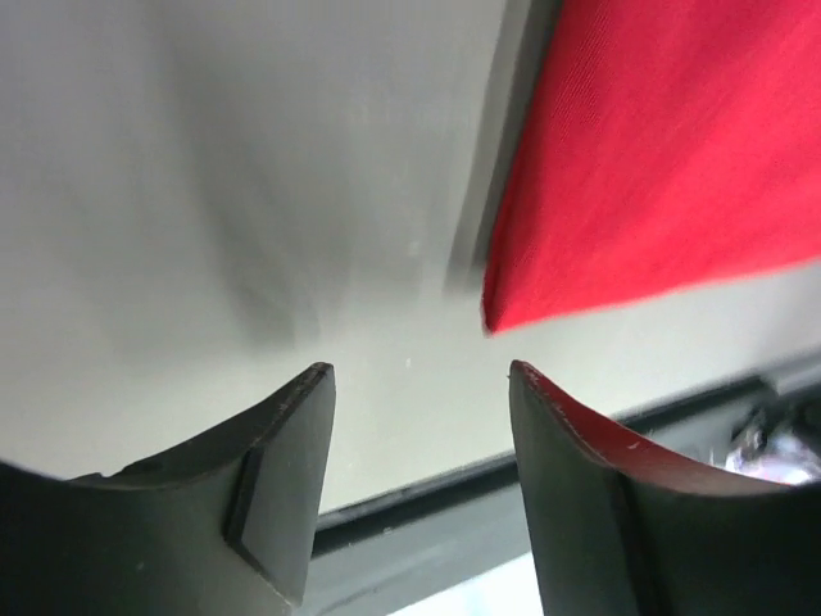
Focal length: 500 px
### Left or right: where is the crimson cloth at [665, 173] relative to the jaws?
Right.

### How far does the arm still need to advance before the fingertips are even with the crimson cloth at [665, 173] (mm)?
About 54 mm.

